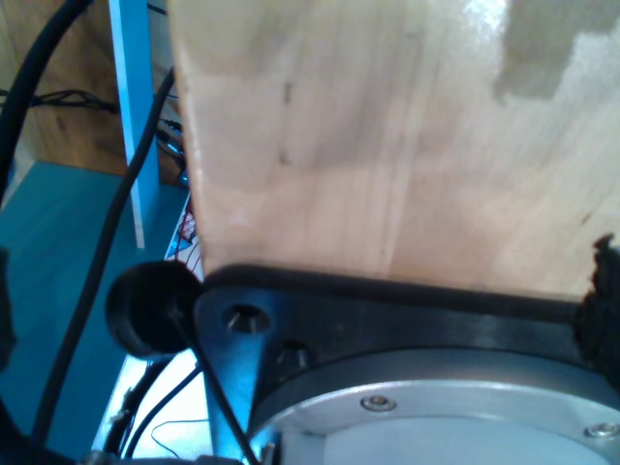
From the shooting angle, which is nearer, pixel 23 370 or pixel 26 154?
pixel 23 370

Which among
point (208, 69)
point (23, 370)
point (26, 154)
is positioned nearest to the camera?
point (208, 69)

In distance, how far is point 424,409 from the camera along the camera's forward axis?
141mm

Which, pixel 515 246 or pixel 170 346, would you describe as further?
pixel 170 346

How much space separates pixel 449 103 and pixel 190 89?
0.149 feet

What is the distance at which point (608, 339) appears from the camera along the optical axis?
12.4 centimetres

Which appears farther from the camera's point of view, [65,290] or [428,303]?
[65,290]

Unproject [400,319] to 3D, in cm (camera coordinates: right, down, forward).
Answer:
(2.1, 1.9, 13.6)

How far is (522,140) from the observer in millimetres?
106

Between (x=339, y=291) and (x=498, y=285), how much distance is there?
1.40 inches

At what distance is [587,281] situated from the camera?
0.13 metres

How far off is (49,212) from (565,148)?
4.788ft

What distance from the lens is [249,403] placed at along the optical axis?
0.531 ft

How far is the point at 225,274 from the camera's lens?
0.449ft

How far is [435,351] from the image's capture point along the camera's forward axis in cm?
13.4

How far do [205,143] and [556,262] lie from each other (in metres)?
0.08

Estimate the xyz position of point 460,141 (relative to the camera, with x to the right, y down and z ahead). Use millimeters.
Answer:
(28, -17, 107)

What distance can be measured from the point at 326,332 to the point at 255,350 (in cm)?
2.1

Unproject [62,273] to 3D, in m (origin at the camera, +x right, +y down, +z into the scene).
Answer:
(-0.545, 0.083, 1.320)

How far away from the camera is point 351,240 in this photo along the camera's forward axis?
0.13 metres

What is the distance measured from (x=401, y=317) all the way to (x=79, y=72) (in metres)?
1.25

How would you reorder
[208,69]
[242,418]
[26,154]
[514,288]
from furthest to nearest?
[26,154]
[242,418]
[514,288]
[208,69]

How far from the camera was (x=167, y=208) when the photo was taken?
141.0 cm
